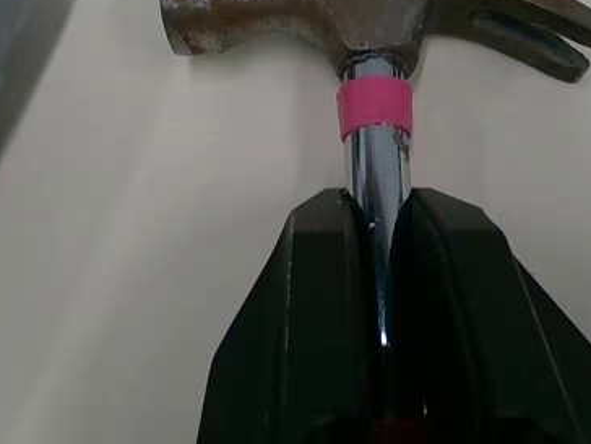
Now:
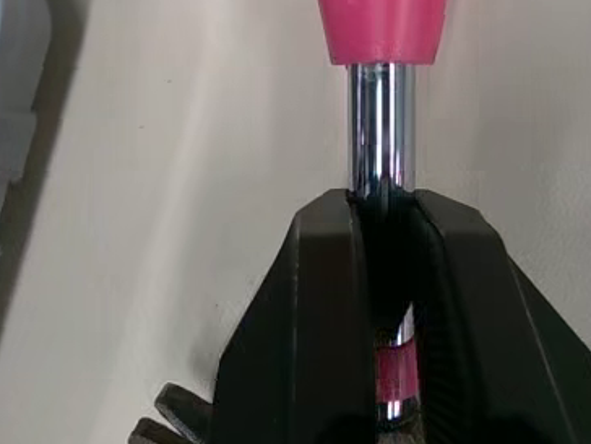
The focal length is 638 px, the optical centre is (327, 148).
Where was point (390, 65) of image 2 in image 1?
moved
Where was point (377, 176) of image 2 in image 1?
moved
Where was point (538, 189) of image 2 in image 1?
out of view
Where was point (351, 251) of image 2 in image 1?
on the gripper
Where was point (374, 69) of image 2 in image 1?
moved
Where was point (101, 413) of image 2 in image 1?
out of view
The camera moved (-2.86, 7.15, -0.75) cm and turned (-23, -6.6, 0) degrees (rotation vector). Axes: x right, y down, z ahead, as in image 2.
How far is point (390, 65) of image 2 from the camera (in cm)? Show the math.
Match in image 1: it moved, so can't triangulate
Depth by eye ≈ 9.6 cm
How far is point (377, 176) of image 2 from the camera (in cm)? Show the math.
Match in image 1: it moved, so can't triangulate
Depth by eye ≈ 9.7 cm
